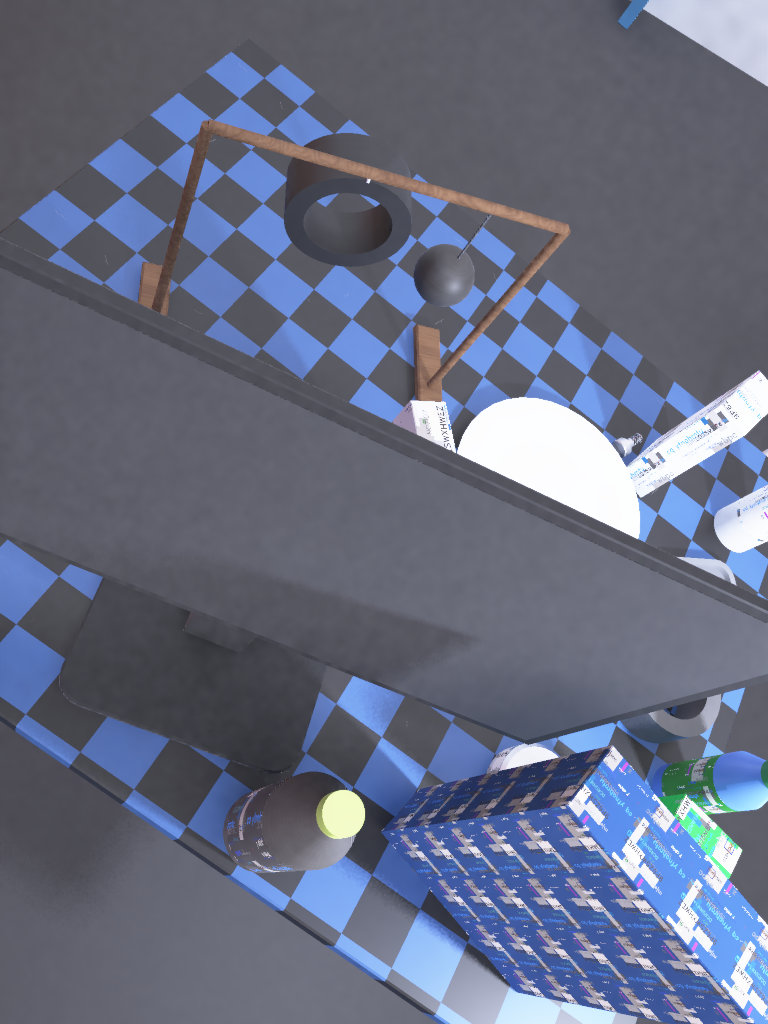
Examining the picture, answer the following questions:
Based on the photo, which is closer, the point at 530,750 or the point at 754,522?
the point at 530,750

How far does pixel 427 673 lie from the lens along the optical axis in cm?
68.4

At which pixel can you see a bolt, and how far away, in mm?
(626, 444), 1061 mm

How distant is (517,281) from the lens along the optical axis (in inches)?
32.28

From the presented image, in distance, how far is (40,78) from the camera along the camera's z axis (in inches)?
77.39

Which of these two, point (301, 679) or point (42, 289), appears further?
point (301, 679)

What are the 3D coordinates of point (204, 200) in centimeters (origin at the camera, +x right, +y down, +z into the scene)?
(-20.1, -34.8, 98.3)

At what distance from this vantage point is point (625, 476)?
1.052m

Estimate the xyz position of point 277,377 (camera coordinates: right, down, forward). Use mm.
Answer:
(-49, -61, 401)

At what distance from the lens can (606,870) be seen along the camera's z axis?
0.550m

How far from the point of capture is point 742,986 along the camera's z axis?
0.538m

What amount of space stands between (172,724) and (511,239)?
191.8cm

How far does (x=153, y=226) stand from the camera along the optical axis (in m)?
0.944

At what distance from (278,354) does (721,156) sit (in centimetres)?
249.6

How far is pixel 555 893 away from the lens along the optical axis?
2.032 ft

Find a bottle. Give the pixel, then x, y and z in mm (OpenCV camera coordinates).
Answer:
[293,824], at (-62, 216, 606)

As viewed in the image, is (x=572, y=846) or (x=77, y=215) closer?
(x=572, y=846)

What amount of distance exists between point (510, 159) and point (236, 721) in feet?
6.968

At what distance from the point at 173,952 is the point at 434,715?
0.869 metres
